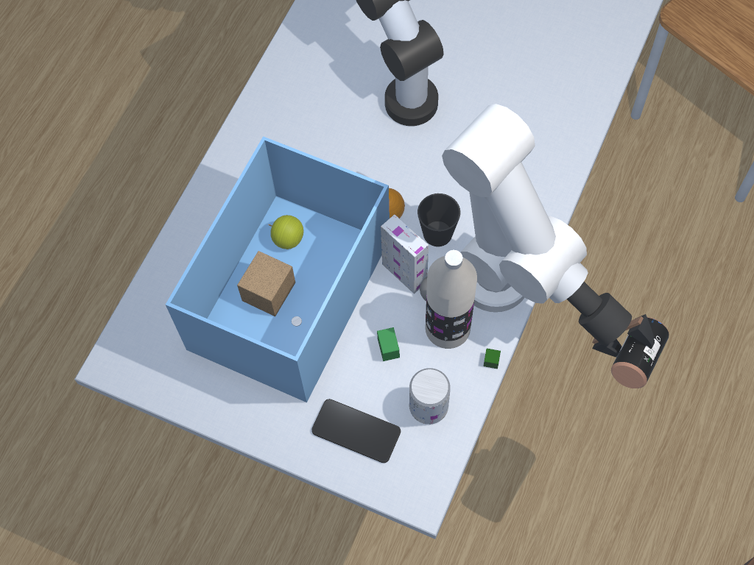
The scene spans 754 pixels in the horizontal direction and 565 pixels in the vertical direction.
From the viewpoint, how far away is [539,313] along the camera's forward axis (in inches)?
122.86

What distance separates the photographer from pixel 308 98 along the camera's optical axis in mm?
2502

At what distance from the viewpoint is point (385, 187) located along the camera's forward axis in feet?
7.07

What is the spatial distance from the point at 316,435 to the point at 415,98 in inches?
28.68

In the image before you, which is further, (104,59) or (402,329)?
(104,59)

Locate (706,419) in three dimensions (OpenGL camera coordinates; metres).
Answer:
(0.841, -0.350, -2.987)

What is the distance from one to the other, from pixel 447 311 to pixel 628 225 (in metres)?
1.28

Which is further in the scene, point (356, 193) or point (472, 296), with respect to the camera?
point (356, 193)

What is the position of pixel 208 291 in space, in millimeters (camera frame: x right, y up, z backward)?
(-322, -18, -2237)

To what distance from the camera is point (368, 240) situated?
2.18 metres

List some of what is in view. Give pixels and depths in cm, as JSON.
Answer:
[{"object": "box", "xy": [266, 283], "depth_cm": 223.4}, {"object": "block", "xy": [388, 344], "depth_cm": 221.6}]

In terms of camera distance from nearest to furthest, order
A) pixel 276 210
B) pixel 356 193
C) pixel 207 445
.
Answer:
pixel 356 193, pixel 276 210, pixel 207 445

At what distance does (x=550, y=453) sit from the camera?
2.96 m

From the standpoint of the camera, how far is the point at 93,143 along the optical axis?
3.37 metres

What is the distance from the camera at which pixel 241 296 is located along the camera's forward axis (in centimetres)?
228.4

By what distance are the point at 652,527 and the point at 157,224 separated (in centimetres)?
154.5

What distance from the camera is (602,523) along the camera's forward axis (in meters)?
2.88

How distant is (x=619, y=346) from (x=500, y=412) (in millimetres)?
927
